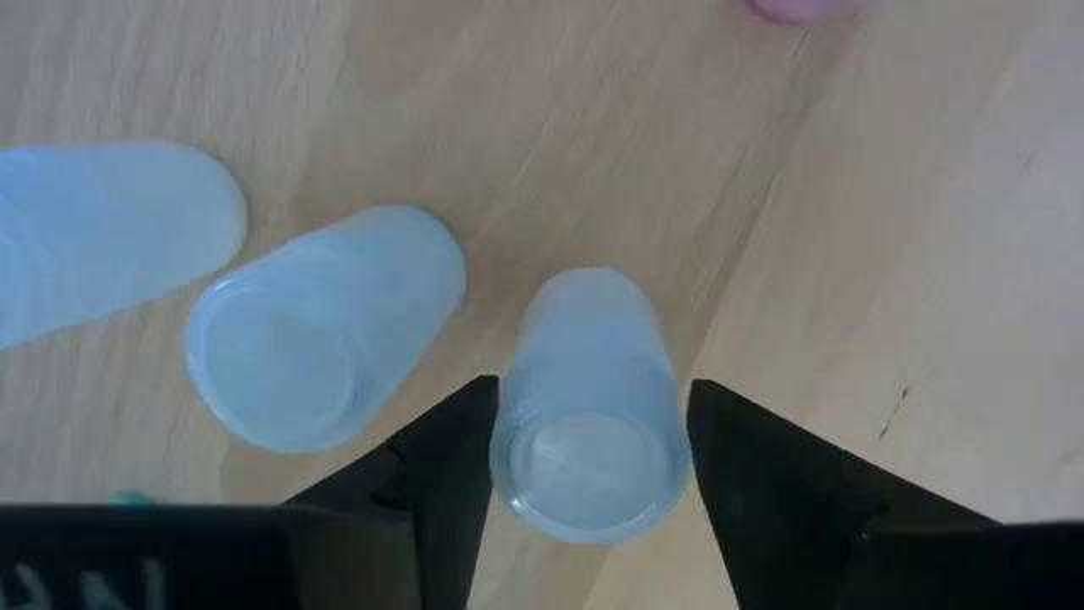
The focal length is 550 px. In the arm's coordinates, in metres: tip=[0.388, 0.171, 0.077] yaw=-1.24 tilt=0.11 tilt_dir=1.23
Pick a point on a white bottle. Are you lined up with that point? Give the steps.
White bottle: at (583, 407)
Going straight down, the gripper lands at: (597, 405)
Gap right in the image ≈ -0.002 m
Gap up in the image ≈ 0.013 m
Image right, in the arm's axes = (cos(yaw), sin(yaw)) = (cos(-1.24), sin(-1.24)) = (0.325, -0.946)
Image up, in the arm's axes = (-sin(yaw), cos(yaw)) = (0.946, 0.325)
Move = gap right * image right + gap up * image up = -0.002 * (0.325, -0.946) + 0.013 * (0.946, 0.325) = (0.012, 0.006) m
Goal = tip + move = (0.388, 0.171) + (0.012, 0.006) = (0.400, 0.177) m
Distance to move = sqrt(0.012^2 + 0.006^2) = 0.013 m
Lined up (within 0.02 m)? 0.013 < 0.02, so yes
